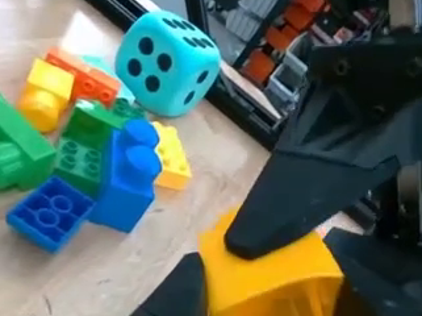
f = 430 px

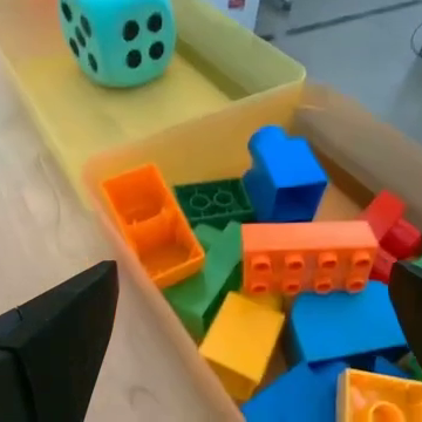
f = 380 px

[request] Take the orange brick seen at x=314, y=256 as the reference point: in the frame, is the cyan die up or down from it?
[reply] up
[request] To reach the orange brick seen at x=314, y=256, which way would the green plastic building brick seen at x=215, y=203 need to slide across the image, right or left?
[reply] right
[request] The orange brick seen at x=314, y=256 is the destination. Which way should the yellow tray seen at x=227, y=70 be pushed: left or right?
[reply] right
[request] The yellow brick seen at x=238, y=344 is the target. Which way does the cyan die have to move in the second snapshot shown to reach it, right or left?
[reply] right
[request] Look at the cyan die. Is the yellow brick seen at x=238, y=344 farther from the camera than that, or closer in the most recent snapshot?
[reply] closer
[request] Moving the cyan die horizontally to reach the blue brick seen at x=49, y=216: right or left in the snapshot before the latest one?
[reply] left
